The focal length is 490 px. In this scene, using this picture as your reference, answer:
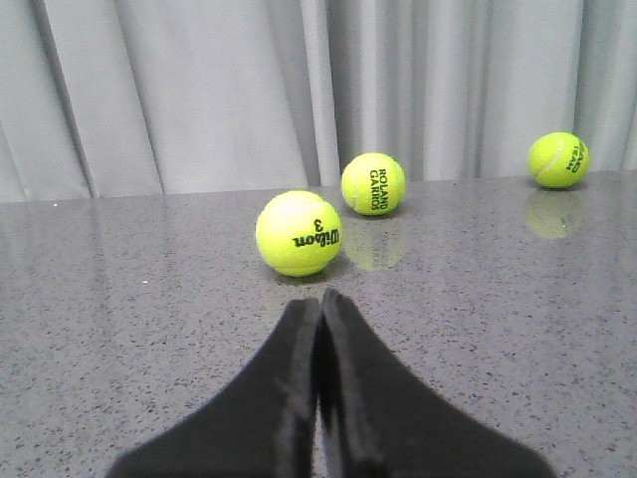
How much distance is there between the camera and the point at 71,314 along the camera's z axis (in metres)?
0.36

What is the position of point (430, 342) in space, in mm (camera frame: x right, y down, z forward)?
(67, 76, 297)

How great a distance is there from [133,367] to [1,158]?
0.51m

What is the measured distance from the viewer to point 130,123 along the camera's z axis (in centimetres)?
63.4

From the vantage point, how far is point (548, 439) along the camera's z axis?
0.720 feet

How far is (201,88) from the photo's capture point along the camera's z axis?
62.8cm

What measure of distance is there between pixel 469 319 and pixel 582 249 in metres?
0.16

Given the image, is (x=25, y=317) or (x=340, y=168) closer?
(x=25, y=317)

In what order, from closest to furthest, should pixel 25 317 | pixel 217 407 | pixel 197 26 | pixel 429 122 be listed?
pixel 217 407, pixel 25 317, pixel 197 26, pixel 429 122

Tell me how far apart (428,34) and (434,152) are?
0.15m

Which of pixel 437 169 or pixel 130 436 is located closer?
pixel 130 436

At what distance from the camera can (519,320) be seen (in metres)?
0.32

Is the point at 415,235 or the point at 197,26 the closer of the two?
the point at 415,235

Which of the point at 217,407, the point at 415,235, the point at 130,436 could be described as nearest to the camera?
the point at 217,407

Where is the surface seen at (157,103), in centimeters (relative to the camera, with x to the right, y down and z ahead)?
(-21.0, -14.8, 63.7)

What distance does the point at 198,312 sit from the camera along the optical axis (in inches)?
13.77

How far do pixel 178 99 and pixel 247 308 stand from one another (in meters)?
0.38

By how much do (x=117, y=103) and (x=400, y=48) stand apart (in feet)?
1.21

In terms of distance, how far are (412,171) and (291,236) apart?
0.37 meters

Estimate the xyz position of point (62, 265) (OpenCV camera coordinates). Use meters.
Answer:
(-0.236, 0.045, 0.452)

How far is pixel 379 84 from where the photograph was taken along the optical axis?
629 millimetres

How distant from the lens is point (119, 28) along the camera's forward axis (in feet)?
1.97

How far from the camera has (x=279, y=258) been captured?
36.8 centimetres
